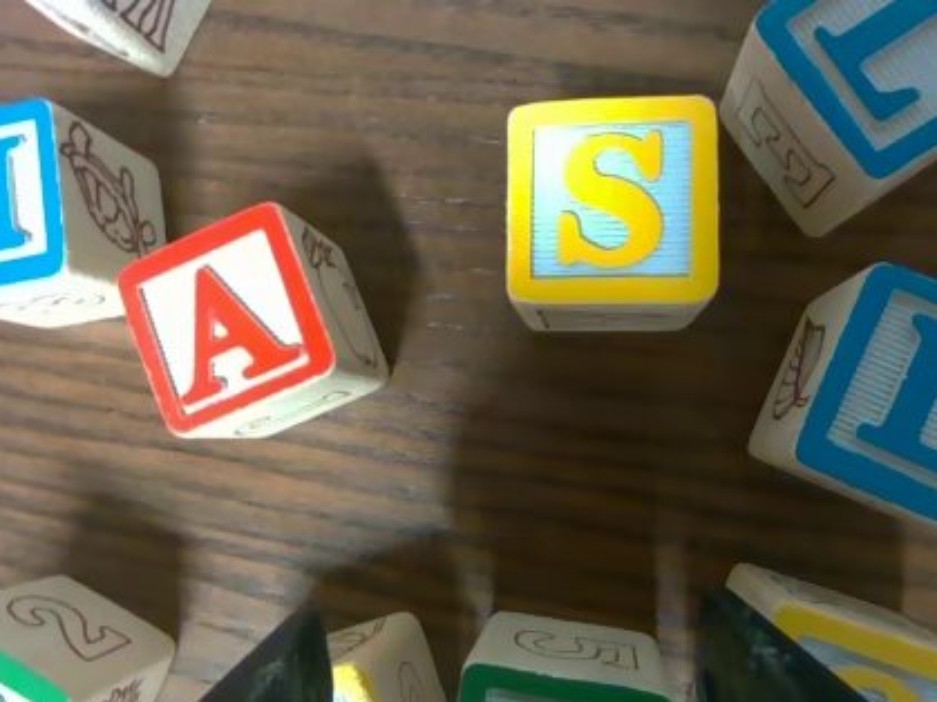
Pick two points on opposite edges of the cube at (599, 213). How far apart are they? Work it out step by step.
Real size ≈ 2.9 cm
Edges: (508, 213), (716, 213)
Size in the image = 716 - 508 = 208 px
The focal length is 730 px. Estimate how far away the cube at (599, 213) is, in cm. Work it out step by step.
Depth = focal length · real size / size in the image = 730 · 2.9 / 208 = 10.2 cm
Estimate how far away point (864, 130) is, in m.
0.099
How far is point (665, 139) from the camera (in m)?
0.102
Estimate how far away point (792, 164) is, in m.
0.115
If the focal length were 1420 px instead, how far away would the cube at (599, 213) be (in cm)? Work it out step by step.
Depth = focal length · real size / size in the image = 1420 · 2.9 / 208 = 19.8 cm
